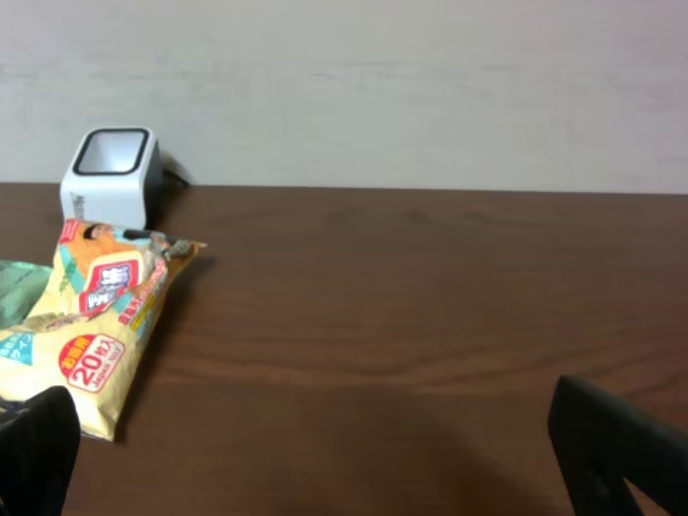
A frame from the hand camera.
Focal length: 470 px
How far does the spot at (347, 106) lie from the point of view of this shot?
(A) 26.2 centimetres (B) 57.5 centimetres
(B) 57.5 centimetres
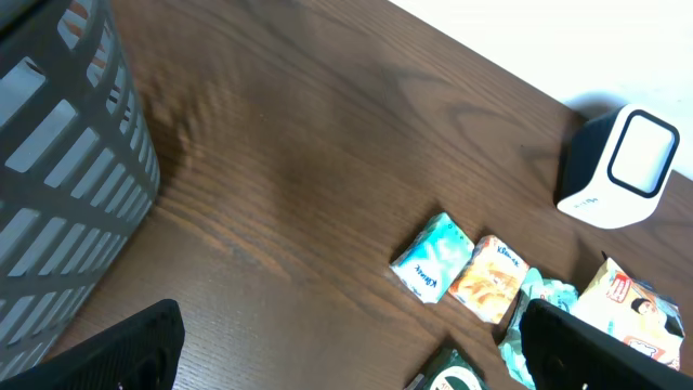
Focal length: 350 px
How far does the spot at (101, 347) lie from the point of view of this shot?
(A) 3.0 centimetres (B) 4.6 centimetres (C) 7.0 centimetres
(C) 7.0 centimetres
